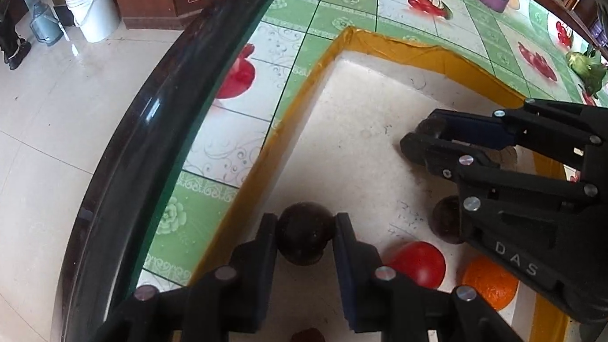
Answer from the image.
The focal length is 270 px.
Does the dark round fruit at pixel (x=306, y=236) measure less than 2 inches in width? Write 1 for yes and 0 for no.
1

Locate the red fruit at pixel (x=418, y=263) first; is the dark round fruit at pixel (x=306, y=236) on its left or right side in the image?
left

